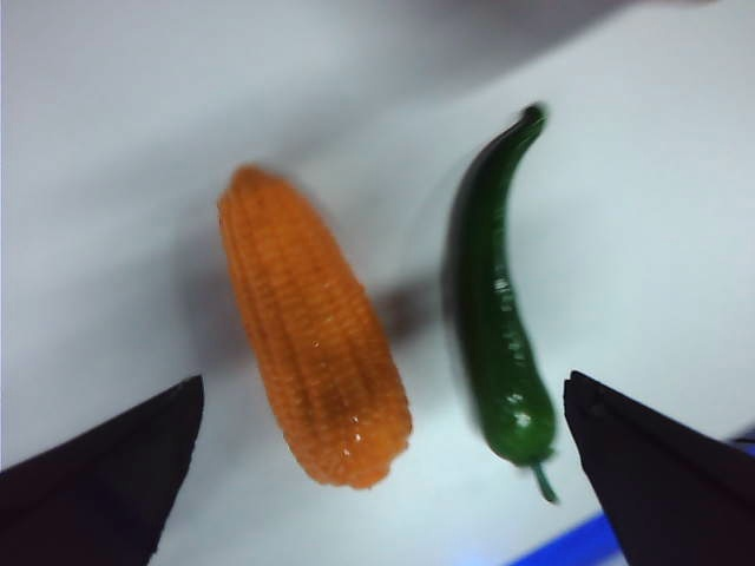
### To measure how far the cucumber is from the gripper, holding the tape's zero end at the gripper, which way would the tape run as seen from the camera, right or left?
right

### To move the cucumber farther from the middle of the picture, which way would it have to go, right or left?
right

